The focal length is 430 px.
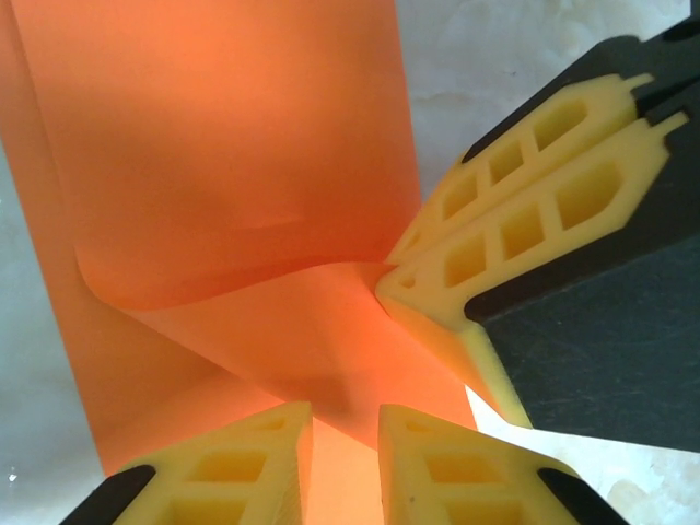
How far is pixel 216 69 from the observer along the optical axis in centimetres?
10.0

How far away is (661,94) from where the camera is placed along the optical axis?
65 mm

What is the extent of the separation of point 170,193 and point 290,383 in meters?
0.06

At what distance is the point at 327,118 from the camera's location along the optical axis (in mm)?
115

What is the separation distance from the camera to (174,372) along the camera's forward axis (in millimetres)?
103

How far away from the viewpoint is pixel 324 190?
0.382 feet

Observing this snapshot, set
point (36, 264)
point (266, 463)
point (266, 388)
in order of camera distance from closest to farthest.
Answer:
point (266, 463) → point (36, 264) → point (266, 388)

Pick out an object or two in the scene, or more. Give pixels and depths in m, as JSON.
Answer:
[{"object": "sheet", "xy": [219, 164], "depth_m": 0.103}]

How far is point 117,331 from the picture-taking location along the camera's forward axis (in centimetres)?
9.7

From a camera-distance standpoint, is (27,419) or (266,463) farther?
(27,419)

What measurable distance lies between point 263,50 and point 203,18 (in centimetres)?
1.5

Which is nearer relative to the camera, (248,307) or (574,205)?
(574,205)

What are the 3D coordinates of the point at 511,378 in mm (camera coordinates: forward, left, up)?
(75, -29, -20)

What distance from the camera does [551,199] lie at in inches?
2.71

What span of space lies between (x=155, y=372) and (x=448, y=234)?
0.07 meters

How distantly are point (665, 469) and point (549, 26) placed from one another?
8.96 inches

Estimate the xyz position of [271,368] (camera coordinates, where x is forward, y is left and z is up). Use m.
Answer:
(0.110, 0.018, -0.026)

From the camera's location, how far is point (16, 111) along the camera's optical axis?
84mm
